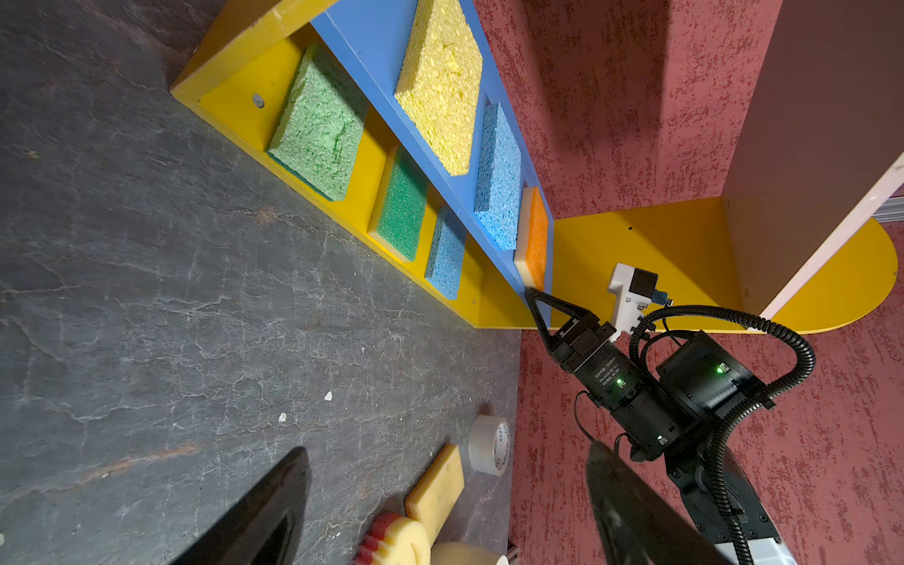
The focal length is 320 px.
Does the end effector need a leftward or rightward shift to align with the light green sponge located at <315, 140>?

left

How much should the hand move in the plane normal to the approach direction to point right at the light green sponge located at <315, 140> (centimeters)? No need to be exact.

11cm to the left / 7cm up

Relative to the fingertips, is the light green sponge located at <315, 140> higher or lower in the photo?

higher

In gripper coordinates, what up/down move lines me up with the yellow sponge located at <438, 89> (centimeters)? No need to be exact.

10cm up

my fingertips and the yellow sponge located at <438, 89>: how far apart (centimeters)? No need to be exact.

21cm

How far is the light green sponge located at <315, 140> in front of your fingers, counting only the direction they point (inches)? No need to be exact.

10in

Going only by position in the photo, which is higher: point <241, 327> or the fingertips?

point <241, 327>

